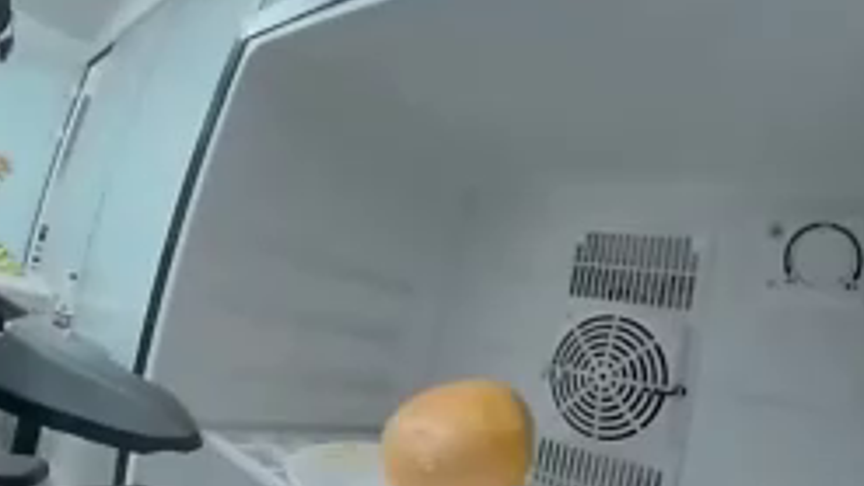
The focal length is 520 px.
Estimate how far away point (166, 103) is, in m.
1.782
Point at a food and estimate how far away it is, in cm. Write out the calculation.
Position in the image: (459, 445)
Endpoints: (382, 457), (535, 436)
Apparent size = sqrt((535 - 382)**2 + (457 - 436)**2) = 154 px
Actual size ~ 6.7 cm
Distance = focal length * actual size / apparent size = 520 * 6.7 / 154 = 22.6 cm
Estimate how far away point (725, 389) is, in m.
0.291
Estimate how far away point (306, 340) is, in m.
0.333
